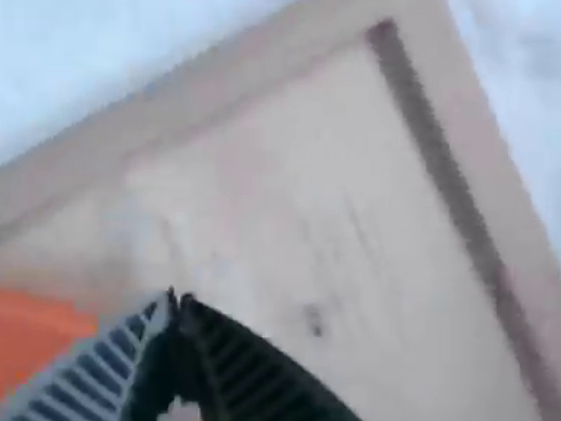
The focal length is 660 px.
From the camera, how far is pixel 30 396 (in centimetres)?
9.4

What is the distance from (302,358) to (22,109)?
0.08m

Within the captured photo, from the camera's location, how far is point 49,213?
12.8cm

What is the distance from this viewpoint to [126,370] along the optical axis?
0.10 meters

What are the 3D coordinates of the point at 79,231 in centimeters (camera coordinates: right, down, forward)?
(-4.0, 0.4, 13.0)

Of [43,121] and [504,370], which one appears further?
[504,370]

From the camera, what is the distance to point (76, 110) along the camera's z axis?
12.6 cm

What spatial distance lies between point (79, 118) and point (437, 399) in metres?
0.10

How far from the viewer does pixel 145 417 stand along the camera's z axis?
0.334 feet

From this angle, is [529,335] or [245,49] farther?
[529,335]

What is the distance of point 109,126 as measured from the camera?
0.12m

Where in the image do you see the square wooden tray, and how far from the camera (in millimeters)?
(135, 109), 121 millimeters

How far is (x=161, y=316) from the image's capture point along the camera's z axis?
0.381 ft

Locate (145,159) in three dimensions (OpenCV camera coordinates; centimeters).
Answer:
(-2.7, -1.0, 12.9)

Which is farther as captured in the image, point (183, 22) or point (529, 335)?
point (529, 335)

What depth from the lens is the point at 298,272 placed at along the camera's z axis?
0.452 ft

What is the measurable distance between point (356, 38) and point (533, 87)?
0.120 feet

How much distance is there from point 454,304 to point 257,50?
6.7 centimetres
